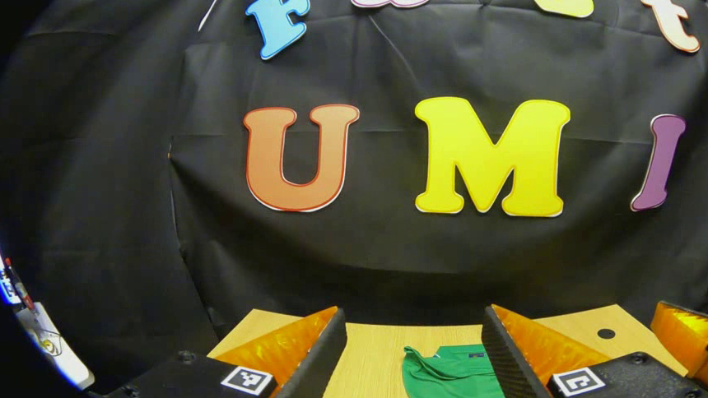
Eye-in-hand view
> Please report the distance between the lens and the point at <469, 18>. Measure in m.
Approx. 0.438m
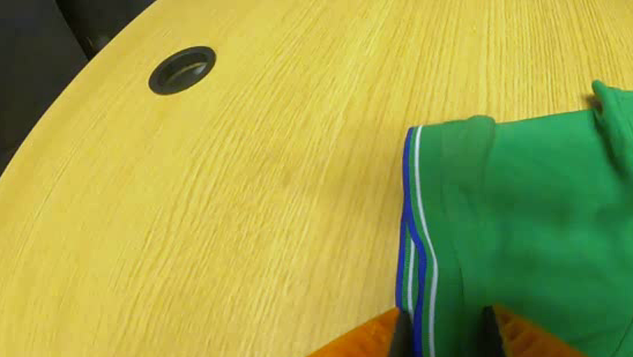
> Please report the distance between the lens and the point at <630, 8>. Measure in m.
Approx. 0.177m
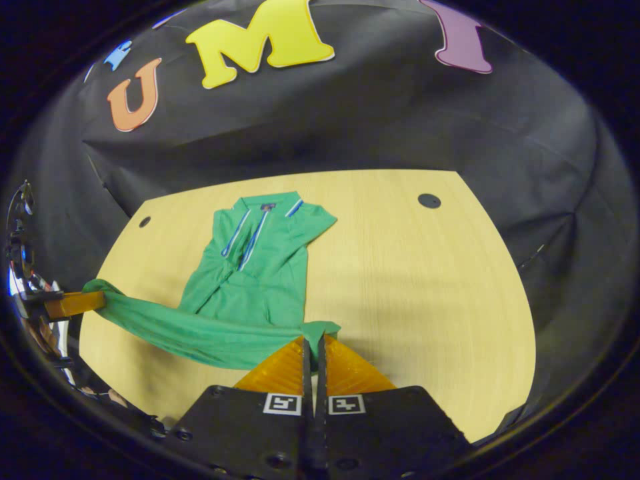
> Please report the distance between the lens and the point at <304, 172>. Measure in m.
Approx. 0.602m
